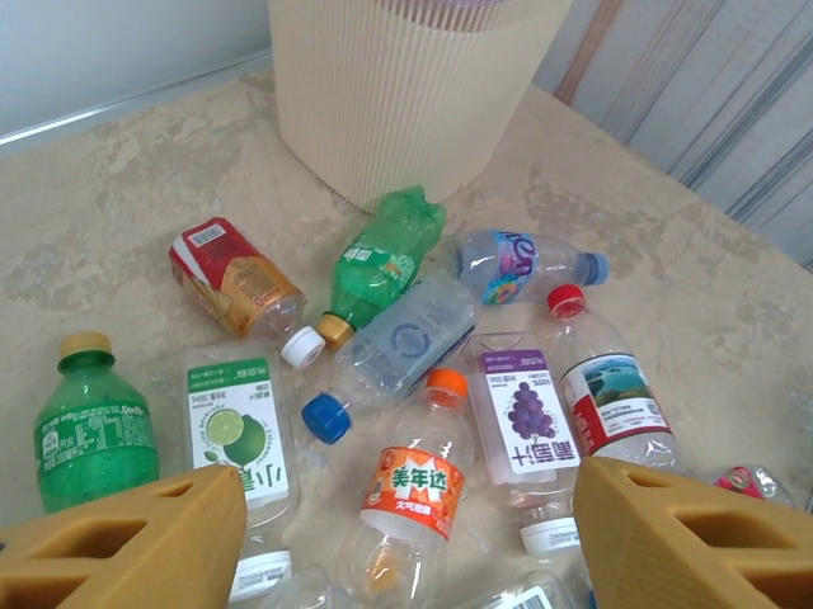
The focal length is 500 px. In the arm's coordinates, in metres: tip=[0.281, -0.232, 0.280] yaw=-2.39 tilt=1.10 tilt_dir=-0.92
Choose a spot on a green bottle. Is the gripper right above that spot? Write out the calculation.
Green bottle: at (94, 444)
Spot straight below the gripper: (328, 599)
Gap right in the image ≈ -0.137 m
Gap up in the image ≈ 0.069 m
Image right, in the arm's axes = (cos(yaw), sin(yaw)) = (cos(-2.39), sin(-2.39)) = (-0.731, -0.683)
Image up, in the arm's axes = (-sin(yaw), cos(yaw)) = (0.683, -0.731)
Move = gap right × image right + gap up × image up = -0.137 × (-0.731, -0.683) + 0.069 × (0.683, -0.731) = (0.147, 0.043) m
New position = tip + move = (0.281, -0.232) + (0.147, 0.043) = (0.428, -0.189) m
Length of the move = √(0.147² + 0.043²) = 0.153 m
Lined up (within 0.02 m)? 0.153 ≥ 0.02, so no
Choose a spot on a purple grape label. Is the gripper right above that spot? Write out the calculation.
Purple grape label: at (526, 360)
Spot straight below the gripper: (328, 599)
Gap right in the image ≈ 0.138 m
Gap up in the image ≈ 0.164 m
Image right, in the arm's axes = (cos(yaw), sin(yaw)) = (cos(-2.39), sin(-2.39)) = (-0.731, -0.683)
Image up, in the arm's axes = (-sin(yaw), cos(yaw)) = (0.683, -0.731)
Move = gap right × image right + gap up × image up = 0.138 × (-0.731, -0.683) + 0.164 × (0.683, -0.731) = (0.011, -0.214) m
New position = tip + move = (0.281, -0.232) + (0.011, -0.214) = (0.292, -0.446) m
Length of the move = √(0.011² + (-0.214)²) = 0.214 m
Lined up (within 0.02 m)? 0.214 ≥ 0.02, so no
